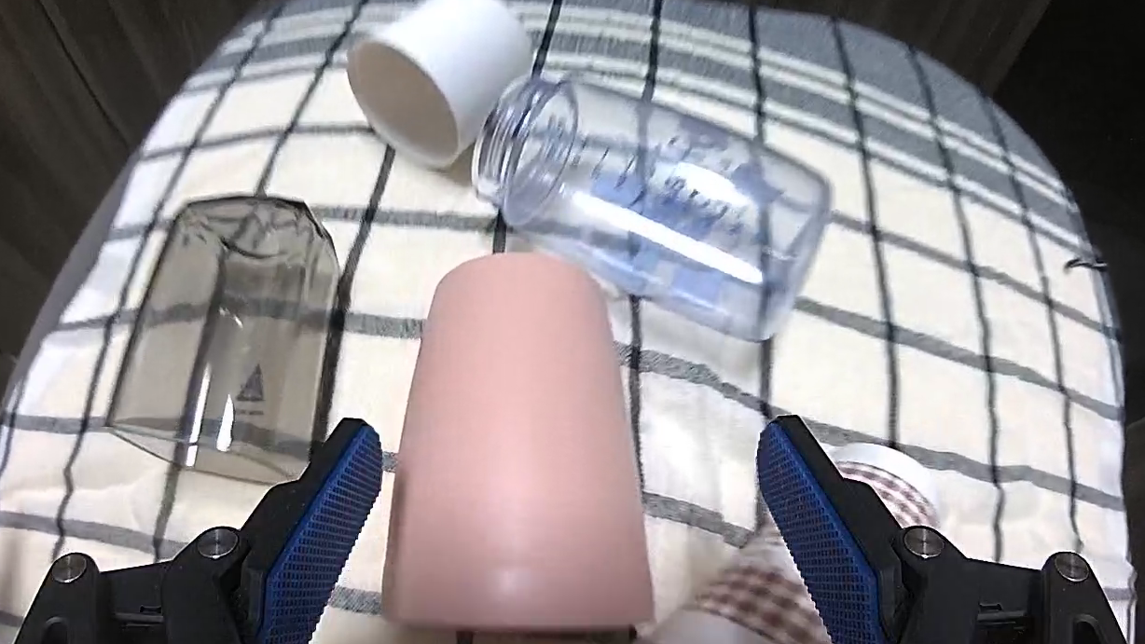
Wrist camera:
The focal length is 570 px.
Operator: Between the white cup at pixel column 435, row 80 and the brown-checked cup at pixel column 794, row 602, which is at greater depth? Answer in a sentence.
Robot: Between the brown-checked cup at pixel column 794, row 602 and the white cup at pixel column 435, row 80, the one that lies farther from the camera is the white cup.
Operator: Between the checked cloth and the pink cup at pixel column 519, row 453, which is at greater depth? Answer in a sentence.
Robot: Between the pink cup at pixel column 519, row 453 and the checked cloth, the one that lies farther from the camera is the checked cloth.
Operator: In the real world, how wide is the pink cup at pixel column 519, row 453? Answer in a sentence.
Robot: To fit around the pink cup at pixel column 519, row 453, the fingers should spread 6.2 centimeters.
